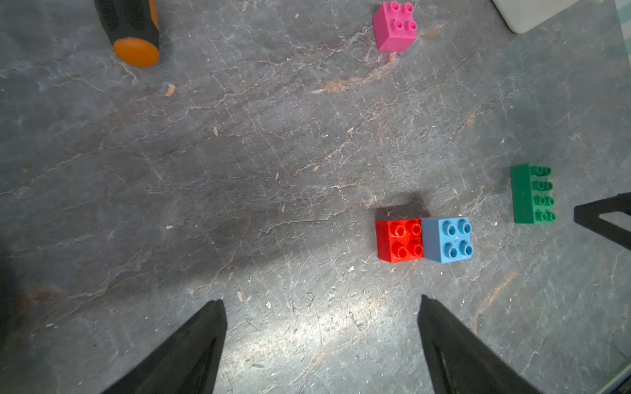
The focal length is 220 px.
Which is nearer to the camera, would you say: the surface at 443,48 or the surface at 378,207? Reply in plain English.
The surface at 378,207 is in front.
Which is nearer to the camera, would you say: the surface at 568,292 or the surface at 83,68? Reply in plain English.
The surface at 83,68 is in front.
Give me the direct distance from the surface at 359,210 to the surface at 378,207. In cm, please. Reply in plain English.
Roughly 1.9cm.
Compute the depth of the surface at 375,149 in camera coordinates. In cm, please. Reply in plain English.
I'd estimate 20.4cm.
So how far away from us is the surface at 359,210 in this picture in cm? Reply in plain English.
About 19.3cm.
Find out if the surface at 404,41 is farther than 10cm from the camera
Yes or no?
yes
